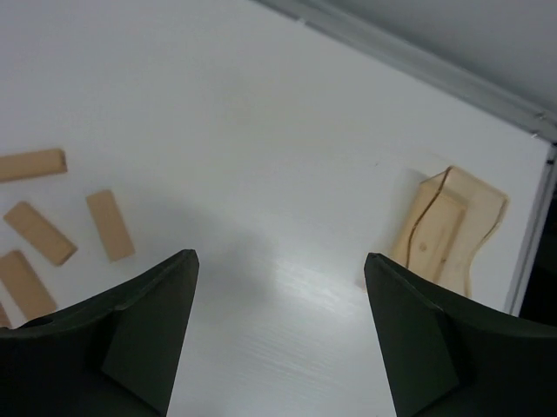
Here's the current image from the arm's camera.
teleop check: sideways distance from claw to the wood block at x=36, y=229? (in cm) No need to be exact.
Probably 26 cm to the left.
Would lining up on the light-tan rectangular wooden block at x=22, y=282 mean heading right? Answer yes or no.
no
